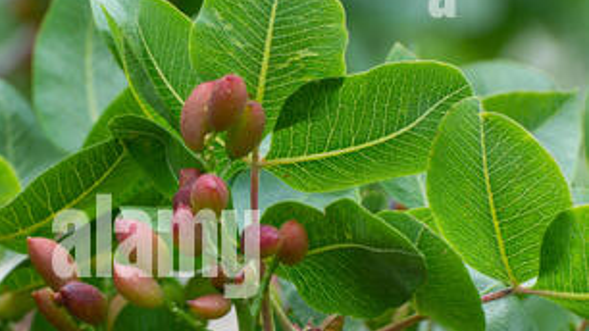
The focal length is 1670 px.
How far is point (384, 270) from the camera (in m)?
0.48
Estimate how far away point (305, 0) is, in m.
0.48
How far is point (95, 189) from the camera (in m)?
0.52
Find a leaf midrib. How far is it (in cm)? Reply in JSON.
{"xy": [364, 145], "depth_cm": 49.3}
